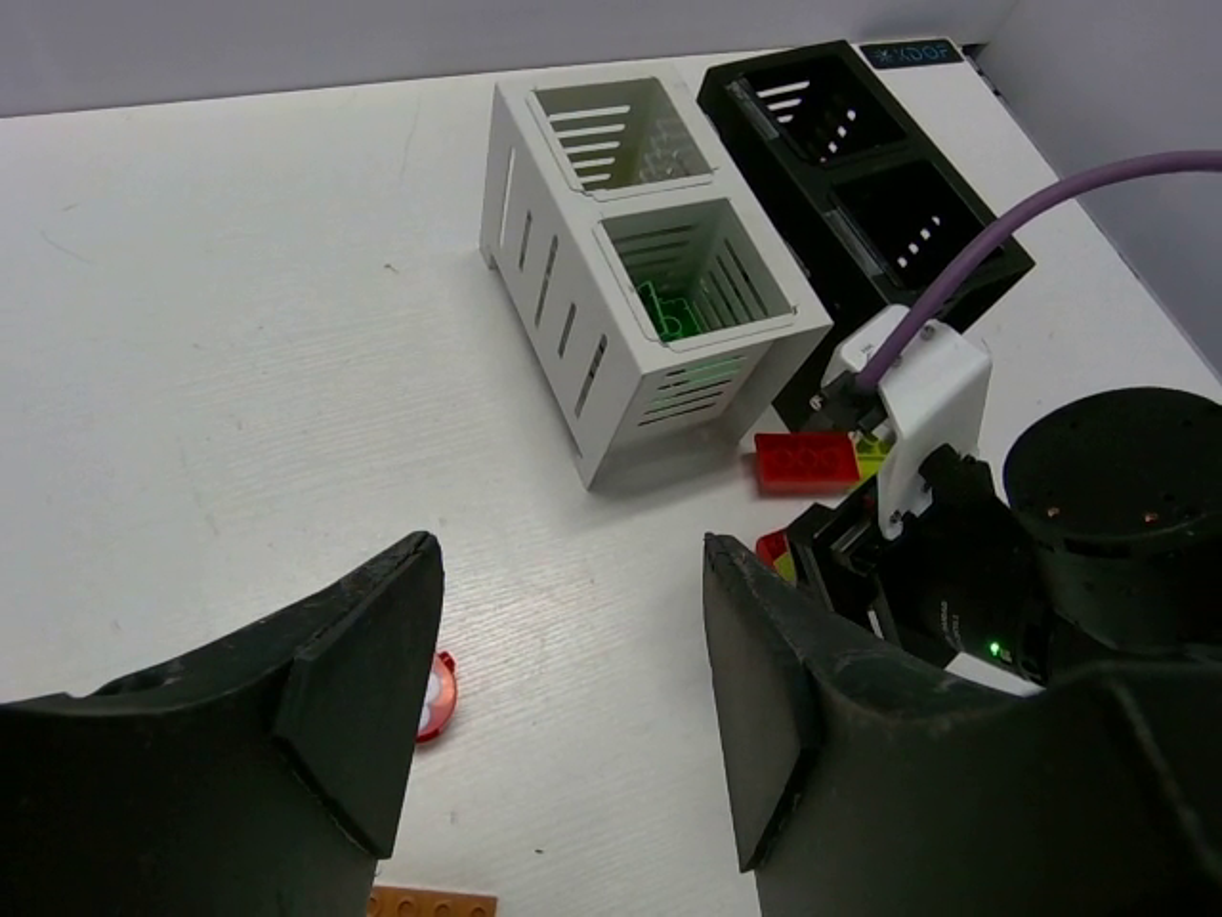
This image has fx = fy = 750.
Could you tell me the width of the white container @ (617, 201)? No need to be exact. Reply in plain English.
The white container @ (617, 201) is approximately 6 inches in width.

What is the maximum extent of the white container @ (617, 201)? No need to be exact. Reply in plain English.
A ruler laid along the white container @ (617, 201) would read about 9 inches.

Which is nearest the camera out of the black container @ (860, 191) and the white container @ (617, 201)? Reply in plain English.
Of the black container @ (860, 191) and the white container @ (617, 201), the lower depth value goes to the white container.

